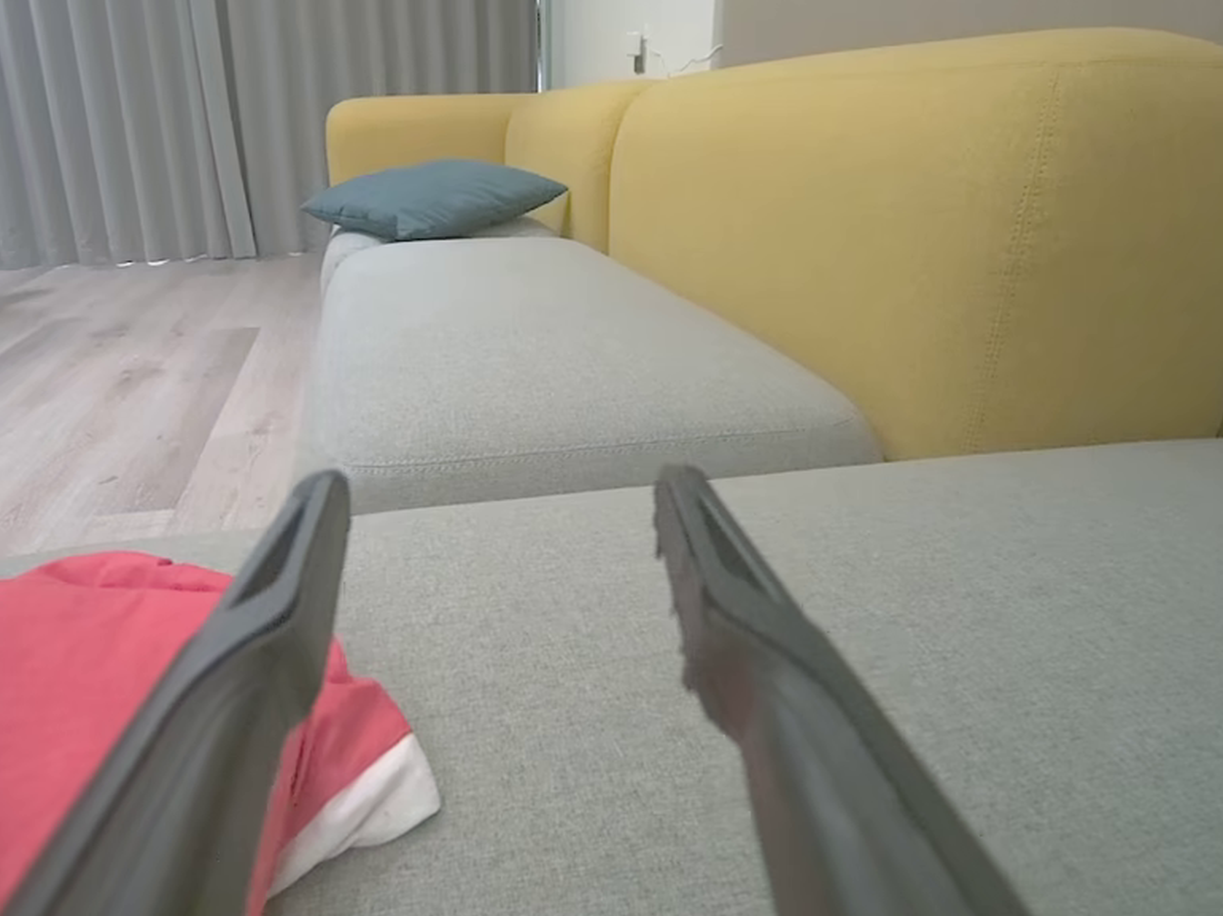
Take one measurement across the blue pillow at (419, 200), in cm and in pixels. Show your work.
Physical span ≈ 61.5 cm
Edges: (311, 213), (564, 185)
Apparent span = √((564 − 311)² + (213 − 185)²) = 255 px
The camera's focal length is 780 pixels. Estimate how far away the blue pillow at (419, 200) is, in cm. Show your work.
Distance from the camera = focal length × physical span ÷ apparent span = 780 × 61.5 ÷ 255 = 188.1 cm
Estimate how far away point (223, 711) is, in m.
0.070
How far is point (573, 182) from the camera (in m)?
1.880
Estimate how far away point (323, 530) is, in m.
0.094
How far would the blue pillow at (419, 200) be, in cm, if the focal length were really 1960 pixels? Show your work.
Distance from the camera = focal length × physical span ÷ apparent span = 1960 × 61.5 ÷ 255 = 472.7 cm
